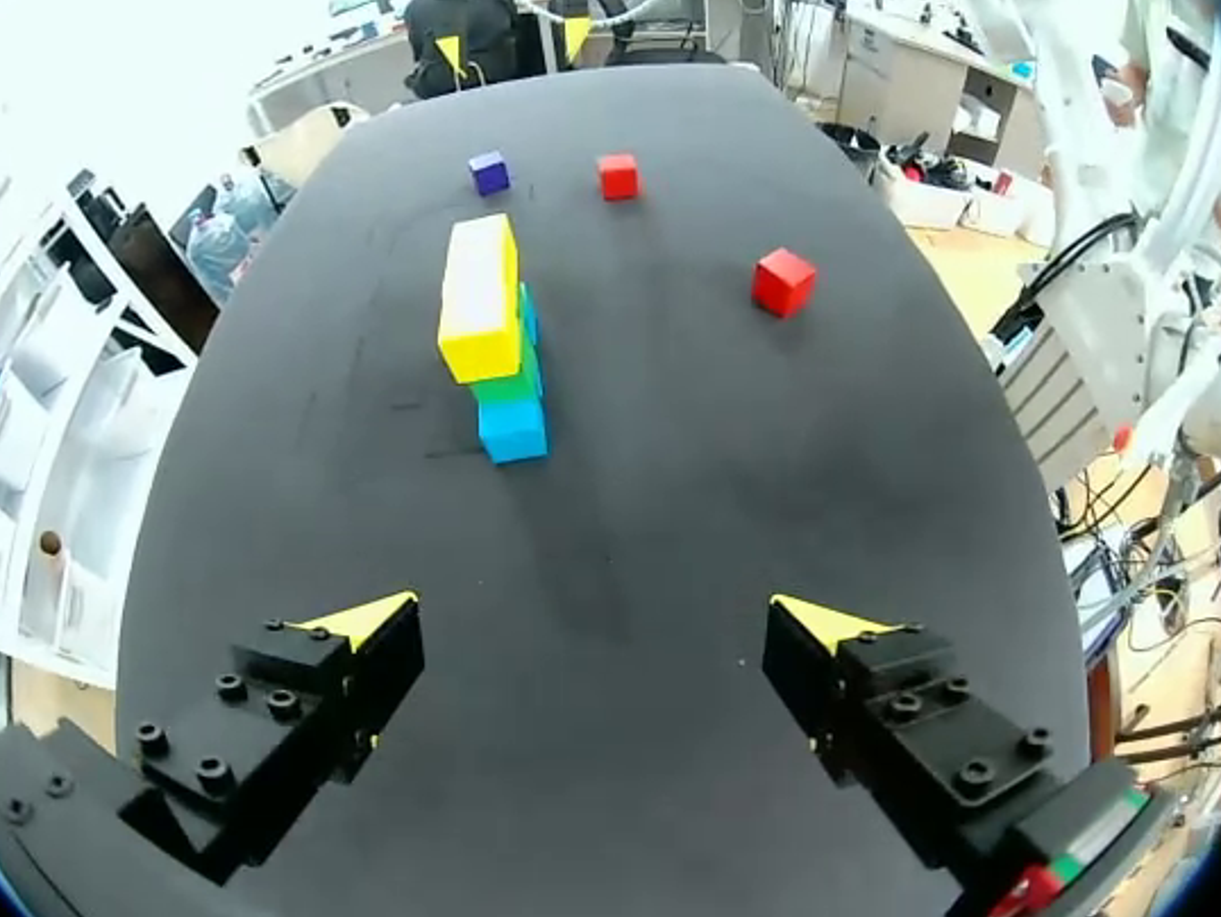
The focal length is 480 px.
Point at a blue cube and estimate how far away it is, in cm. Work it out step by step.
Location: (511, 427)
Opposite edges: (479, 435), (545, 427)
Apparent span = √((545 − 479)² + (435 − 427)²) = 66 px
True span ≈ 3.4 cm
Depth = focal length × true span ÷ apparent span = 480 × 3.4 ÷ 66 = 24.7 cm
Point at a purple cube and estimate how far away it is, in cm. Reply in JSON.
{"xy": [491, 173], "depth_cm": 39.8}
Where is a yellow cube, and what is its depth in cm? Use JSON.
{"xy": [475, 316], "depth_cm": 19.8}
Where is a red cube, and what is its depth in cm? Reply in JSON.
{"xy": [784, 282], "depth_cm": 27.5}
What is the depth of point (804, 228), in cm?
34.8
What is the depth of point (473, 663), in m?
0.208
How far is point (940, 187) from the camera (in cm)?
132.8
